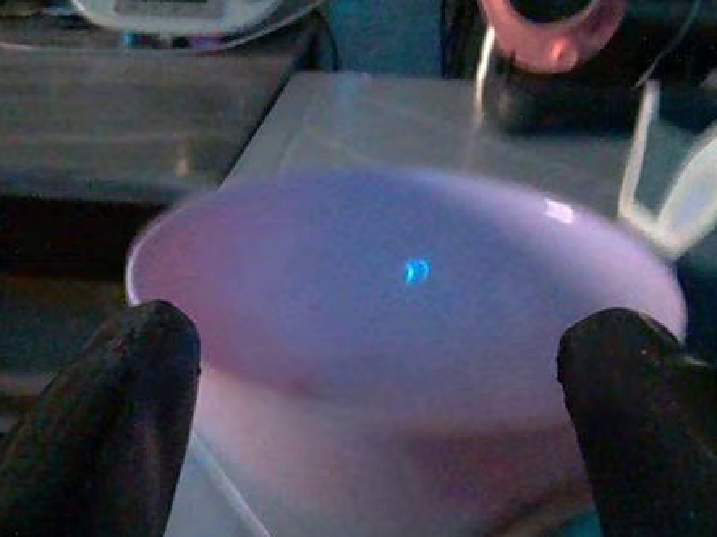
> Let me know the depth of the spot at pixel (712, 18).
The spot at pixel (712, 18) sits about 610 mm away.
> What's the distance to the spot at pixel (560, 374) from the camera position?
Estimated at 104 mm.
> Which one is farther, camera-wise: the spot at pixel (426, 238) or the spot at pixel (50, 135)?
The spot at pixel (50, 135) is the more distant one.
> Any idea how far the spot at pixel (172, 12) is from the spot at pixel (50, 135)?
Around 300 mm, point to point.
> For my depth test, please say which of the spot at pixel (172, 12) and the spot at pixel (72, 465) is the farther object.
The farther one is the spot at pixel (172, 12).
